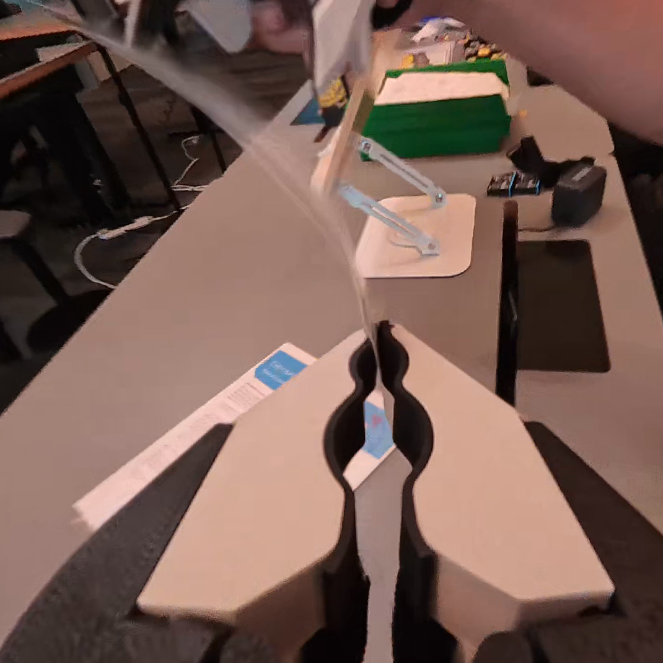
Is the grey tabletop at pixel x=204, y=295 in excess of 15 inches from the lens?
Yes
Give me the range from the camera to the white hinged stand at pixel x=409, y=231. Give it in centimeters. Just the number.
67.8
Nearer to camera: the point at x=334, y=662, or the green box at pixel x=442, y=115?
point at x=334, y=662
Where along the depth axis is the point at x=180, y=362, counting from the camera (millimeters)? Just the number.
652
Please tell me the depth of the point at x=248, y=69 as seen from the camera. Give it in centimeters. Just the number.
473.7
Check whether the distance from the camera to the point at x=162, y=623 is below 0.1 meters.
Yes
